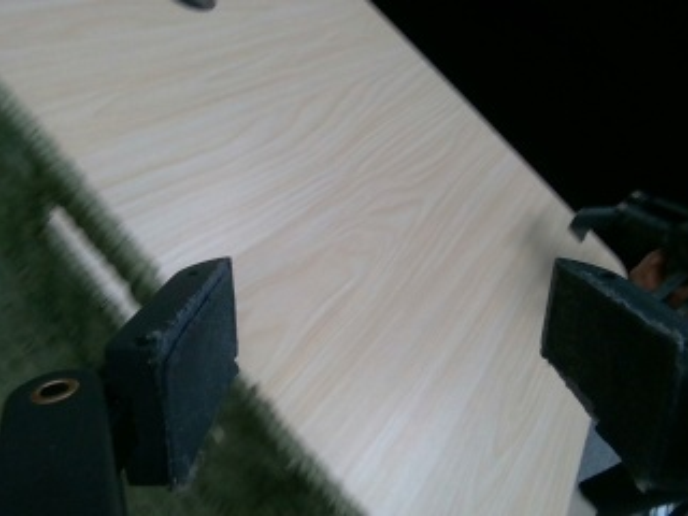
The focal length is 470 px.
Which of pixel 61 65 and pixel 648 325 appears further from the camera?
pixel 61 65

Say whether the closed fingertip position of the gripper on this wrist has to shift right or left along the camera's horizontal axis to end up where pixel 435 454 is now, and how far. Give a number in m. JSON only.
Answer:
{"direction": "right", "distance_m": 0.048}

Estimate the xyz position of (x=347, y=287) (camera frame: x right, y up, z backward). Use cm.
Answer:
(0.2, -2.1, -34.0)

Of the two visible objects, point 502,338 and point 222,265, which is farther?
point 502,338

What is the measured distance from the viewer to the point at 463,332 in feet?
1.227

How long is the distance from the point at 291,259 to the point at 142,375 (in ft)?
0.860

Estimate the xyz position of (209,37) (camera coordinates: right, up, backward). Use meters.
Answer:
(-0.119, 0.195, -0.413)

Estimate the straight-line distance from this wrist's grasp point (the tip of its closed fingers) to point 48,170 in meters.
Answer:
0.115

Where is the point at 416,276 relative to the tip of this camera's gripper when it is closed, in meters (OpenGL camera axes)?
(0.048, -0.007, -0.268)

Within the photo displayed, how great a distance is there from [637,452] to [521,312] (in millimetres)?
372

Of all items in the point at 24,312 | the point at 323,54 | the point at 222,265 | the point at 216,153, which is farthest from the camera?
the point at 323,54

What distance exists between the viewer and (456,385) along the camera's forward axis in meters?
0.342

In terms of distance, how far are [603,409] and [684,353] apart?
0.070 feet

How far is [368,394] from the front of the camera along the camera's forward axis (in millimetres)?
302

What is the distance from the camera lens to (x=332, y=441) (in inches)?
10.78

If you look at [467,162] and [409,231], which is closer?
[409,231]

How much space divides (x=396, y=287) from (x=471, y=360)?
82 millimetres

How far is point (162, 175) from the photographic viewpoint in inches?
12.29

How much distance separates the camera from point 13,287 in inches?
8.92

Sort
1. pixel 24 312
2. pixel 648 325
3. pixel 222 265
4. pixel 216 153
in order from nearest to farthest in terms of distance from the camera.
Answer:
pixel 648 325 → pixel 222 265 → pixel 24 312 → pixel 216 153

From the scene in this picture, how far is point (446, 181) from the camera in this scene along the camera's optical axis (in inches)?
18.68

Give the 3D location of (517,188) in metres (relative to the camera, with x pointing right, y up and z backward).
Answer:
(0.201, 0.081, -0.539)

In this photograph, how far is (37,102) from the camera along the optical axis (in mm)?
295

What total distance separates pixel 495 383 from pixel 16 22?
0.430m

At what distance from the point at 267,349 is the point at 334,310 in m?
0.059

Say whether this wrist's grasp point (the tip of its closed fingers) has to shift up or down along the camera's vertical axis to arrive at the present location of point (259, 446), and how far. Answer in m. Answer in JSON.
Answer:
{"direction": "down", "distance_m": 0.053}

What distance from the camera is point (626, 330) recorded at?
75 millimetres
